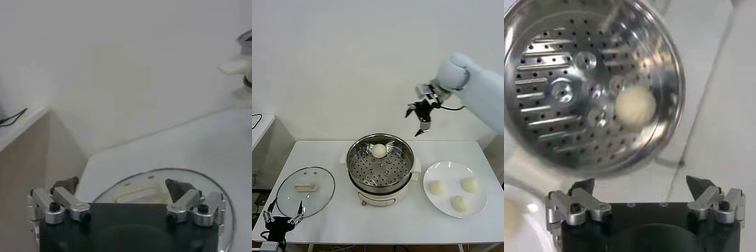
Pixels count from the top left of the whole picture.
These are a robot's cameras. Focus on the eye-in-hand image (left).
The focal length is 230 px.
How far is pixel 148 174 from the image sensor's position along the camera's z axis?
50.1 centimetres

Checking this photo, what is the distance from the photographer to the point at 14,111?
2.291 feet

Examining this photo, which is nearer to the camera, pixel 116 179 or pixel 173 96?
pixel 116 179

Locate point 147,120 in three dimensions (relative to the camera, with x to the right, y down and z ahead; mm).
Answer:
(65, -18, 694)

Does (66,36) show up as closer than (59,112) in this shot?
Yes

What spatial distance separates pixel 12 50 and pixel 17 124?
0.24 meters

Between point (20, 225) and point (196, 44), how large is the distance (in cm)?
88.1

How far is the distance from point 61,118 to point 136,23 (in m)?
0.35

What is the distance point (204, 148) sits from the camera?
527 mm

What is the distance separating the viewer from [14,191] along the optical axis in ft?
2.60

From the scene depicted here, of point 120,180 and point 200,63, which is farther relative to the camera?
point 200,63

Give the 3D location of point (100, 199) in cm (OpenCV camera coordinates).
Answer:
(-5.4, 15.6, 47.8)

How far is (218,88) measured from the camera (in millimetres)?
653

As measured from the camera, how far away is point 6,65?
652 millimetres

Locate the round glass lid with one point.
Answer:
(162, 196)

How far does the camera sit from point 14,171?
76.4 centimetres

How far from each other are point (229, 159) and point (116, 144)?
0.36 metres

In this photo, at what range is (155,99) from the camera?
670 millimetres
